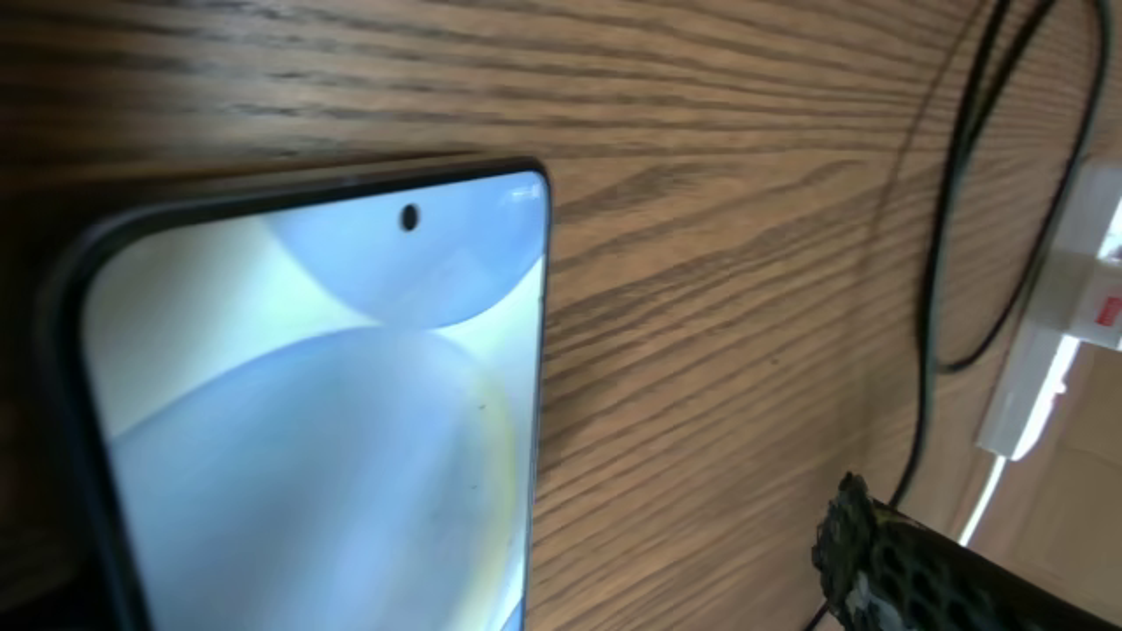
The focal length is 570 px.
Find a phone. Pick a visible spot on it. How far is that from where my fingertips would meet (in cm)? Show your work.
Where the fingertips would meet: pixel (556, 517), depth ≈ 9.5 cm
Phone: pixel (290, 335), depth ≈ 7.4 cm
Forward = object depth − fingertip depth = 7.4 − 9.5 = -2.1 cm
Right of the fingertips ≈ -3.5 cm
Down from the fingertips ≈ -3.1 cm
Straight-line distance = √(forward² + right² + down²) = √((-2.1)² + (-3.5)² + (-3.1)²) = 5.1 cm
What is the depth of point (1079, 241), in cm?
34.4
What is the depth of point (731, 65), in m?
0.128
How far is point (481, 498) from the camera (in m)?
0.111
